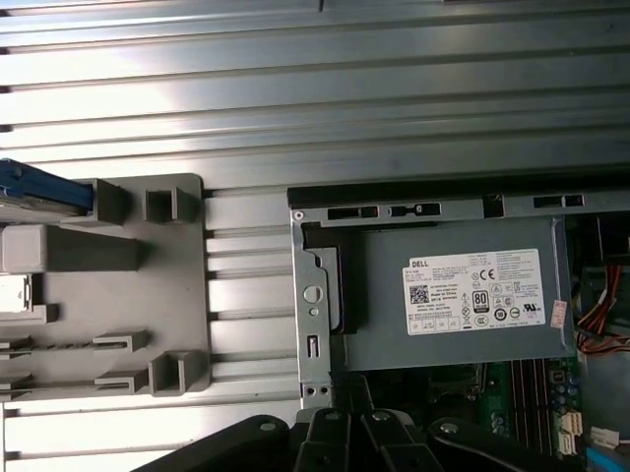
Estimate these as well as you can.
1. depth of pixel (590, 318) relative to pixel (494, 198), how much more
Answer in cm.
11
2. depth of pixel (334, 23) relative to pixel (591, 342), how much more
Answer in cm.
6
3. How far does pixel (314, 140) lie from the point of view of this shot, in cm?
38
